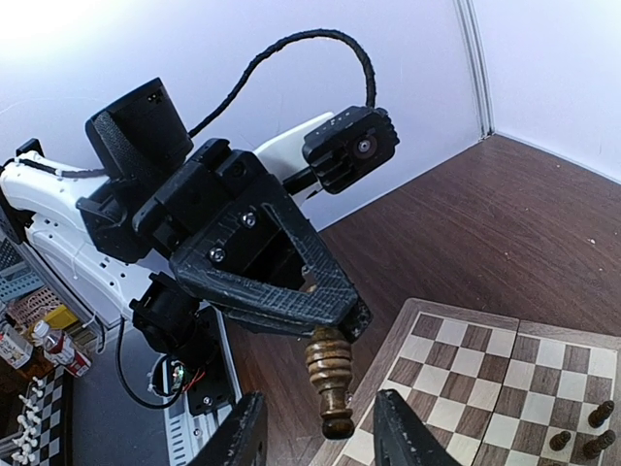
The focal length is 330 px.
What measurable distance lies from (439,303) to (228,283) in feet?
1.120

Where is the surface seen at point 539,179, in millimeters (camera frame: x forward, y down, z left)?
(506, -94, -413)

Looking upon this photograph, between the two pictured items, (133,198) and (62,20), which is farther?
(62,20)

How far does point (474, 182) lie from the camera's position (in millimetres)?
569

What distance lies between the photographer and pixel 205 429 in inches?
14.08

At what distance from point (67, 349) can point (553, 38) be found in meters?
1.095

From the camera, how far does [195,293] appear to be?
141mm

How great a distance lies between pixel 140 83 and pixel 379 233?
0.470 meters

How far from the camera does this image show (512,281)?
37.7 centimetres

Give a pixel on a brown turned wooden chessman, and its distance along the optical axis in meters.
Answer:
(329, 379), 0.101 meters

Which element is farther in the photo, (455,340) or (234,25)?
(234,25)

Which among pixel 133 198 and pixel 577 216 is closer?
pixel 133 198

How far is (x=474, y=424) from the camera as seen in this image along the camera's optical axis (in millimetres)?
245

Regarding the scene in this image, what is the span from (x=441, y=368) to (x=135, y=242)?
0.314m

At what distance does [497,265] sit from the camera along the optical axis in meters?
0.407

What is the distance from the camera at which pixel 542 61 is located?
483 millimetres

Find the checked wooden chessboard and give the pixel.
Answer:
(456,388)

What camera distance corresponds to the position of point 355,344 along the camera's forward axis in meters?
0.399

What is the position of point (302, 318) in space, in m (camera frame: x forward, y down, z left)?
(0.113, 0.031, 0.005)
